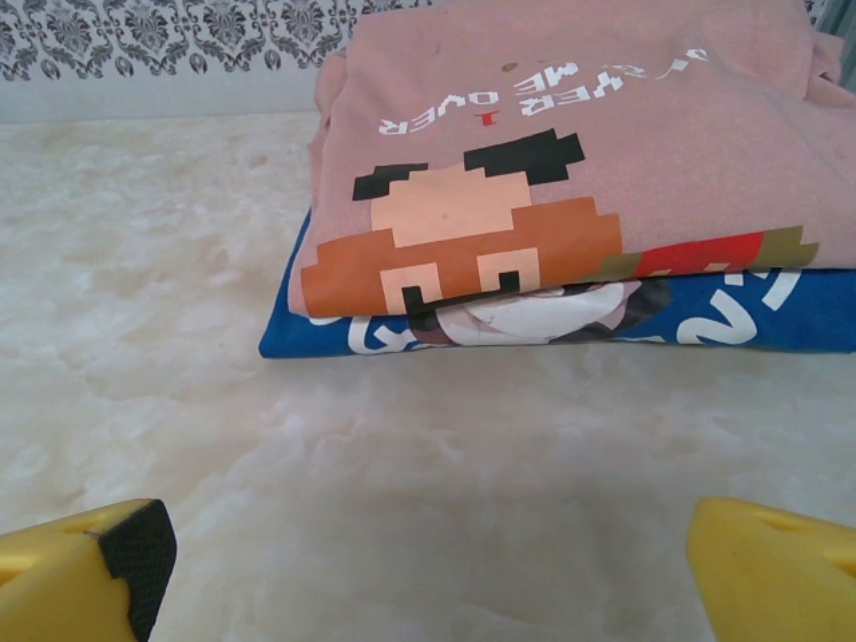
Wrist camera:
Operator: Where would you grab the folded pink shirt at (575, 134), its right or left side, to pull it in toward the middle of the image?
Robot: left
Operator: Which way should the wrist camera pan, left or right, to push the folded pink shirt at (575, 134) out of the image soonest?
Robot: left
